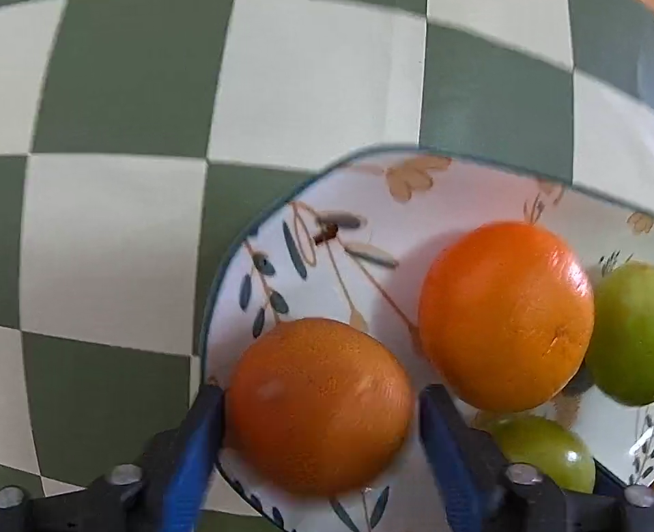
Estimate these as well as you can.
<question>Report the depth value at the point at (64, 504). (Unit: cm)</question>
<answer>Maybe 6.5 cm.</answer>
<question>What's the front-to-back distance from the point at (456, 270) to the point at (536, 104), relative to the camera? (Unit: cm)</question>
<answer>Something like 4.1 cm.</answer>
<question>In this picture, how far from the camera is the point at (502, 516)? (Unit: cm)</question>
<answer>Somewhere near 6.6 cm.</answer>
<question>Guess how far the point at (97, 69) is from the lens. (Unit: cm)</question>
<answer>The depth is 13.9 cm.</answer>
<question>Say the depth of the point at (177, 21). (Unit: cm)</question>
<answer>About 14.1 cm from the camera.</answer>
<question>Looking at this photo, what's the depth of the point at (422, 209)? (Unit: cm)</question>
<answer>Around 14.6 cm.</answer>
